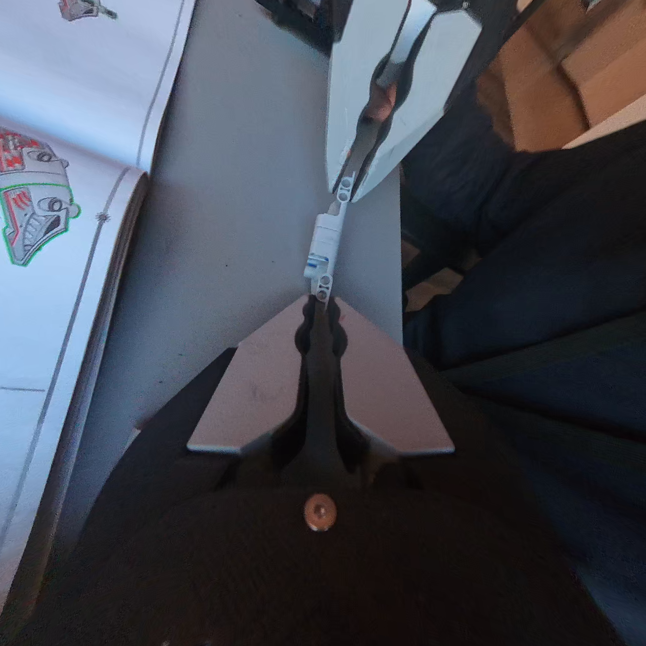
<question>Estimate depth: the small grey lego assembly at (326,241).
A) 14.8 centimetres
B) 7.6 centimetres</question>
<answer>A) 14.8 centimetres</answer>
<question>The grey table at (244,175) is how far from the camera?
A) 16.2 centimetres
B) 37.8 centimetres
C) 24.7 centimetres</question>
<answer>A) 16.2 centimetres</answer>
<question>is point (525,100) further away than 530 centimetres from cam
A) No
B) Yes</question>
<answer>A) No</answer>
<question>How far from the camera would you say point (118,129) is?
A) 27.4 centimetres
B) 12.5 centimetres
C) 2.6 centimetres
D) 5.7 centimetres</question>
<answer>B) 12.5 centimetres</answer>
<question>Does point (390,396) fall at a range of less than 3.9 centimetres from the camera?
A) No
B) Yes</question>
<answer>A) No</answer>
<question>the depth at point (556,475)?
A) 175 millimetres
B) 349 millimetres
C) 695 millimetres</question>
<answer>A) 175 millimetres</answer>
